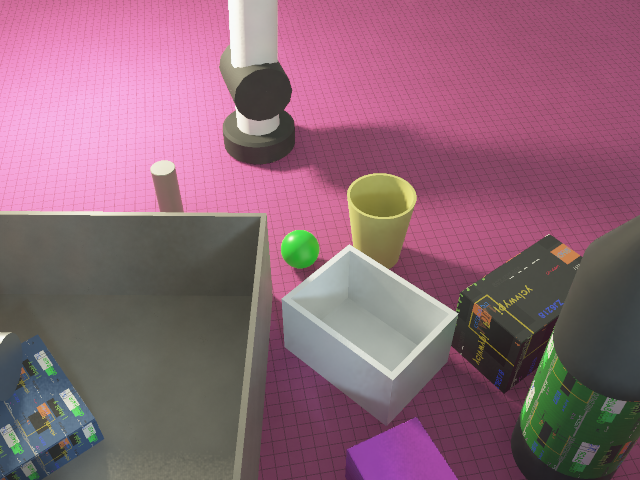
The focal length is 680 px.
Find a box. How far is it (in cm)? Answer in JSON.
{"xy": [515, 312], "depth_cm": 60.8}
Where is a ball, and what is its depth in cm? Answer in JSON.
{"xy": [300, 249], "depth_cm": 72.7}
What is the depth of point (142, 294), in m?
0.725
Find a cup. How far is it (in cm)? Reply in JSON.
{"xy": [380, 203], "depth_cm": 75.5}
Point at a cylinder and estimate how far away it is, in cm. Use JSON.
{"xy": [166, 186], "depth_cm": 76.5}
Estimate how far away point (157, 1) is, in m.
1.217
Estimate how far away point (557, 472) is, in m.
0.547
